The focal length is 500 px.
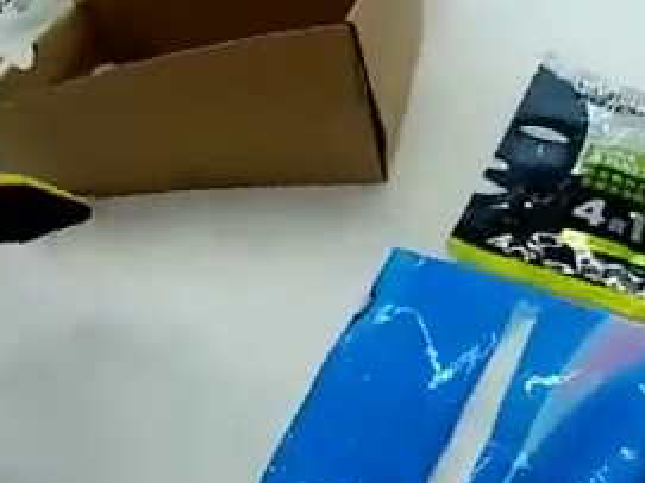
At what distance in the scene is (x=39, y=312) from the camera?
26.9 centimetres

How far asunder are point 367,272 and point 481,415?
10.9cm

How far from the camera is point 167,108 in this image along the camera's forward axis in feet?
0.788

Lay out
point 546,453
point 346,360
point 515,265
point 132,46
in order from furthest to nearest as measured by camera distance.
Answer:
point 132,46
point 515,265
point 346,360
point 546,453

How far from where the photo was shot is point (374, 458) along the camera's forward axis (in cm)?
12.2

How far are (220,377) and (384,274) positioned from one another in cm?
9.5

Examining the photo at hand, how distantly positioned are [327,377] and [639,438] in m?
0.091

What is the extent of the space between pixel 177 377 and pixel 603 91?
278 millimetres

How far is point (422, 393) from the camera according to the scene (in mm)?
129

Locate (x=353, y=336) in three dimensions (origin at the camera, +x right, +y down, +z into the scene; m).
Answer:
(0.009, 0.029, 0.151)

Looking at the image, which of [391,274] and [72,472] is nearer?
[391,274]

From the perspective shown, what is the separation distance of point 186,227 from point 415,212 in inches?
4.96

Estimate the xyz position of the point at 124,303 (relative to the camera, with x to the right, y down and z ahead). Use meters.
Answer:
(-0.107, 0.030, 0.252)

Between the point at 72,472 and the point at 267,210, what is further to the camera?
the point at 267,210

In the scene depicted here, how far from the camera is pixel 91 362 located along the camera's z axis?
234 millimetres

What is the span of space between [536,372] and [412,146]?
0.168 meters

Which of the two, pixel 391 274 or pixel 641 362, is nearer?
pixel 641 362

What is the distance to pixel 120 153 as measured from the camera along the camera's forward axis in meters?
0.276

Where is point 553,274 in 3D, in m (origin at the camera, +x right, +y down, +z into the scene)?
(0.095, 0.013, 0.191)

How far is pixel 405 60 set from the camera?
27.9 centimetres

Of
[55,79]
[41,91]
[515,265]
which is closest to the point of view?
[515,265]

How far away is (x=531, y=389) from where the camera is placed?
0.390 ft

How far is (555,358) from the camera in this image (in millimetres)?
122
